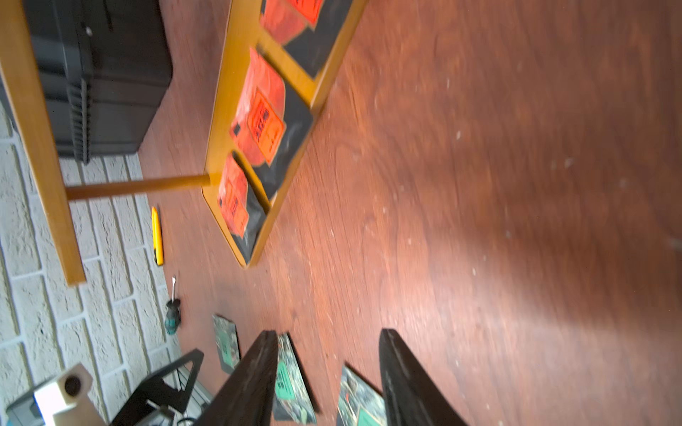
Where does the black toolbox near column 100, row 48 sit laterally compared with the fingertips? I need it in cm. Return JSON. Use signs: + is right.
Answer:
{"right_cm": -28.3}
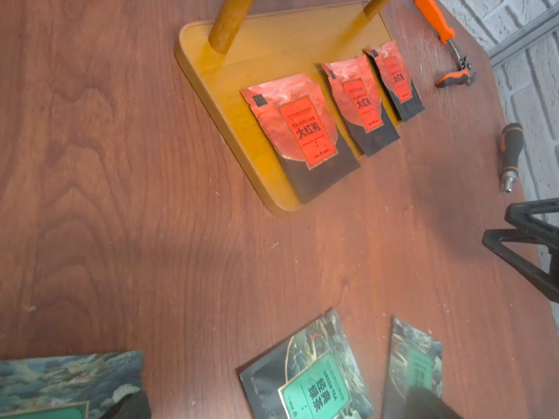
Where does the red tea bag near column 286, row 102 sit laterally compared with the fingertips? I need it in cm. Return JSON. Use signs: + is right.
Answer:
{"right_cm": 0.6}
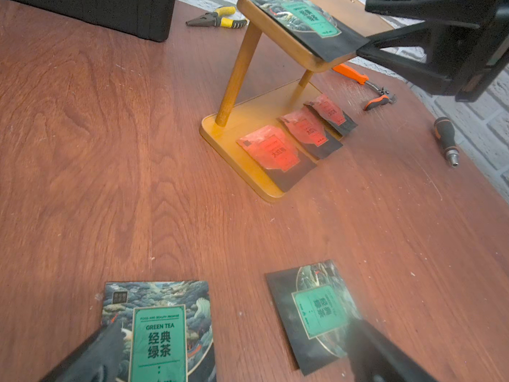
Where does the black toolbox near column 124, row 0 sit laterally compared with the fingertips? I need it in cm. Return JSON. Positive means right.
Answer:
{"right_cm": -15.2}
